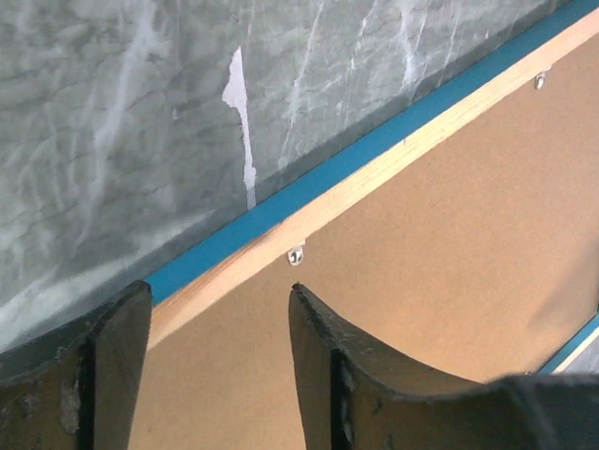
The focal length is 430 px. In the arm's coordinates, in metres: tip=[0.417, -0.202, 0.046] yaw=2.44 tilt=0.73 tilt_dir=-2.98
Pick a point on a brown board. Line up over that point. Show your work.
Brown board: pixel (457, 264)
Where the gripper would land: (196, 271)
Error right in the picture ≈ 0.178 m
Error up in the picture ≈ -0.036 m
Picture right, in the arm's axes = (cos(yaw), sin(yaw)) = (cos(2.44), sin(2.44)) = (-0.764, 0.645)
Picture up, in the arm's axes = (-sin(yaw), cos(yaw)) = (-0.645, -0.764)
Move = error right * picture right + error up * picture up = 0.178 * (-0.764, 0.645) + (-0.036) * (-0.645, -0.764) = (-0.113, 0.142) m
Goal = tip + move = (0.417, -0.202) + (-0.113, 0.142) = (0.304, -0.060) m
Distance to move = sqrt((-0.113)^2 + 0.142^2) = 0.181 m
Lined up to begin with (within 0.02 m)? 0.181 >= 0.02, so no
